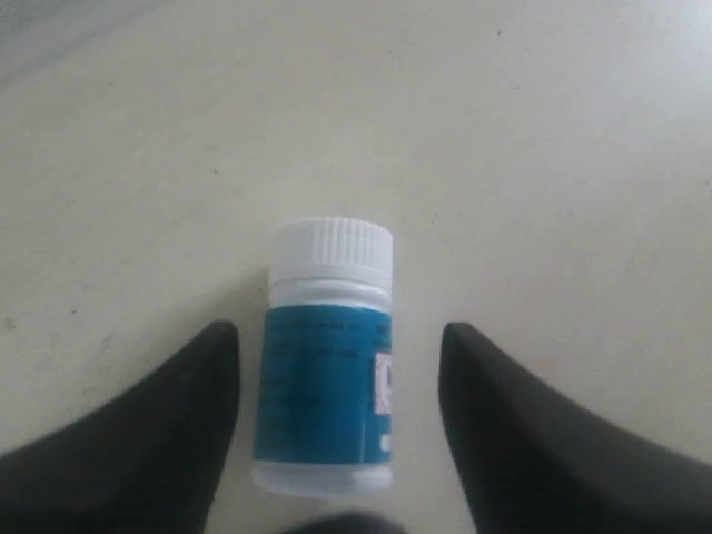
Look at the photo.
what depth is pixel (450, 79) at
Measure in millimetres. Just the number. 210
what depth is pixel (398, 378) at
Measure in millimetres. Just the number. 172
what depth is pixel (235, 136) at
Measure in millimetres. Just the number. 190
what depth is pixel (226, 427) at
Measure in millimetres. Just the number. 109
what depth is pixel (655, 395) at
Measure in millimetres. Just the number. 182
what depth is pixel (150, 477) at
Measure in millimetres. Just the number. 67
